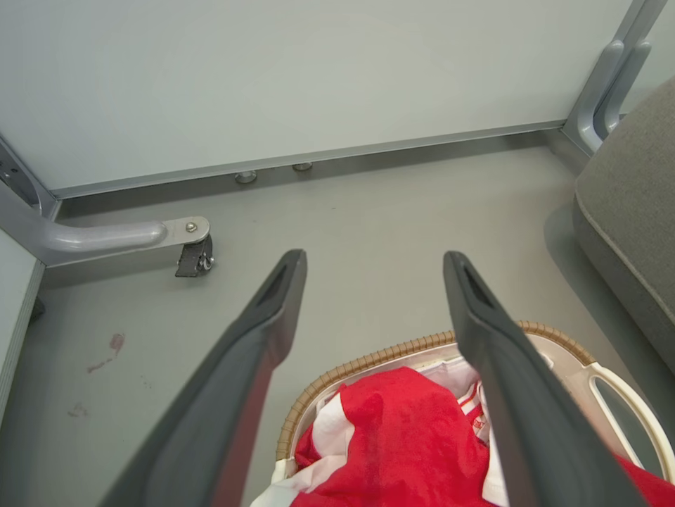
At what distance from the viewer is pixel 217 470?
0.190 feet

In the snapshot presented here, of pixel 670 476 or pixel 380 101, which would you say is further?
pixel 380 101

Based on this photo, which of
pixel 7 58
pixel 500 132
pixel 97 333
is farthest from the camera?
pixel 500 132

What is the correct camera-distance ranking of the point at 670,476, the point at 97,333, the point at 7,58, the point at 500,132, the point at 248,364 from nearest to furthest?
the point at 248,364 < the point at 670,476 < the point at 7,58 < the point at 97,333 < the point at 500,132

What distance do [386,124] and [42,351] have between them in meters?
0.59

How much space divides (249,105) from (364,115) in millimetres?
178

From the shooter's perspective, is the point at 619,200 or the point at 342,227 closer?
the point at 619,200

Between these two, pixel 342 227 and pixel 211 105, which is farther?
pixel 342 227

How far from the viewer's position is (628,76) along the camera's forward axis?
57.8 centimetres

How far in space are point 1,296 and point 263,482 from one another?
34.7 centimetres

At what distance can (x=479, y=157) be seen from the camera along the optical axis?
694mm

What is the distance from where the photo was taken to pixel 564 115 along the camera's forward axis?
641mm

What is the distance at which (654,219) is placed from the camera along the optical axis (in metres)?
0.36

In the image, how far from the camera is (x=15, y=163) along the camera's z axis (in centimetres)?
46.9

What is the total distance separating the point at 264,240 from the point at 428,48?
387 mm

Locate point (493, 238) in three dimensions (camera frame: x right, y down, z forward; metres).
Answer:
(0.269, -0.026, 0.571)

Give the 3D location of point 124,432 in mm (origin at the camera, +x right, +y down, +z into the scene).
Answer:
(-248, 209, 415)

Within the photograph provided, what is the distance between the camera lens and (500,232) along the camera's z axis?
578 mm

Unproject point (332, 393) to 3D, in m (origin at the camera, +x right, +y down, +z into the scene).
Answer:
(-0.003, 0.123, 0.304)

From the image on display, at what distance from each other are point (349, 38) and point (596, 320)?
1.769 feet

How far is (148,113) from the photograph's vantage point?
1.537 feet

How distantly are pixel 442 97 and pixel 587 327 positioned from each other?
423 mm

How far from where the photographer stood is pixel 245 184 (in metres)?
0.65
